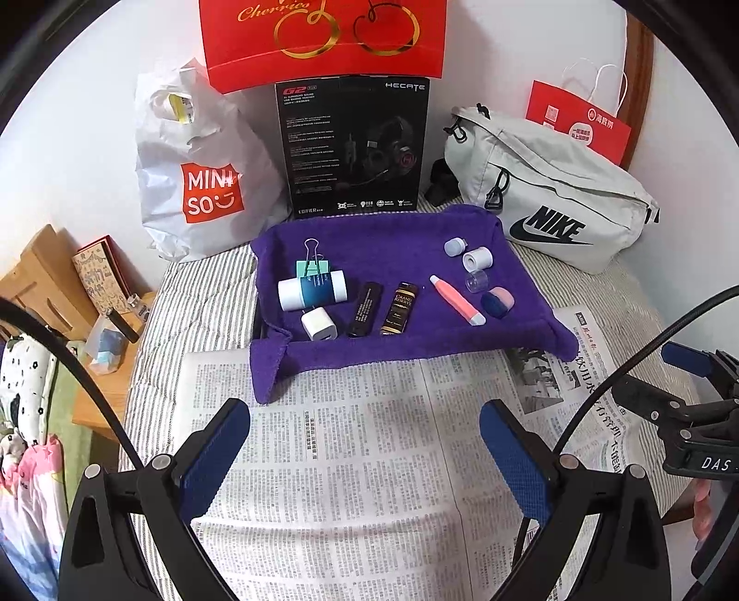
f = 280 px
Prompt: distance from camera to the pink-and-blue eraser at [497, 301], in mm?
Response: The camera is 311 mm from the pink-and-blue eraser at [497, 301].

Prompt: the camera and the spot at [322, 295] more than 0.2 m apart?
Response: yes

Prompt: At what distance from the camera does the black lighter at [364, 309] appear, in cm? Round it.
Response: The black lighter at [364, 309] sits about 31 cm away.

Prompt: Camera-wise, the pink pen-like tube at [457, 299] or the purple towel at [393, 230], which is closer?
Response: The pink pen-like tube is nearer the lens.

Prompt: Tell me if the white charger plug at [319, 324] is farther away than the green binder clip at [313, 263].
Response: no

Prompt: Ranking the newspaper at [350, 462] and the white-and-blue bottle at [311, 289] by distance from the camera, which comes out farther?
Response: I'd go with the white-and-blue bottle.

